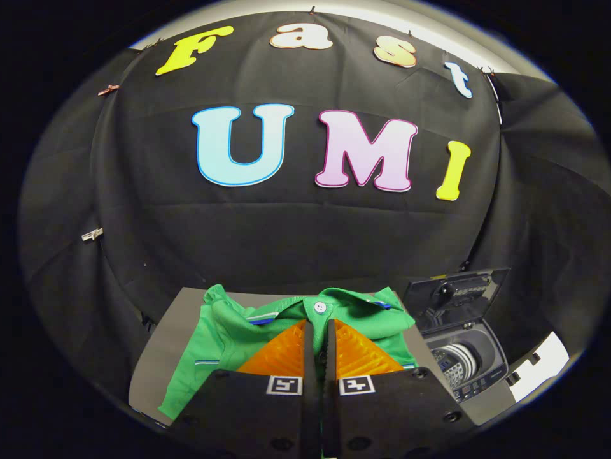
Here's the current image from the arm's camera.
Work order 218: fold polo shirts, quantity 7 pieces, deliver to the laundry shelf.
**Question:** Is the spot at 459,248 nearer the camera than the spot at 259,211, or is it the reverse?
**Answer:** the spot at 259,211

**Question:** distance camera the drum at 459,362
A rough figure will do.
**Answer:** 394 millimetres

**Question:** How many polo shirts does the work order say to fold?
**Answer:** The work order says to fold 7 pieces.

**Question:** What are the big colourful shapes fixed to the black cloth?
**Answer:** They are letters that spell "Fast UMI".

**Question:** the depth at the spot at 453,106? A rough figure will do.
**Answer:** 570 millimetres

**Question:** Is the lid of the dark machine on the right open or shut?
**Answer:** Open

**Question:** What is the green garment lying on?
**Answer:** A grey table

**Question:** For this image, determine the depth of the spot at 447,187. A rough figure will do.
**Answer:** 714 millimetres

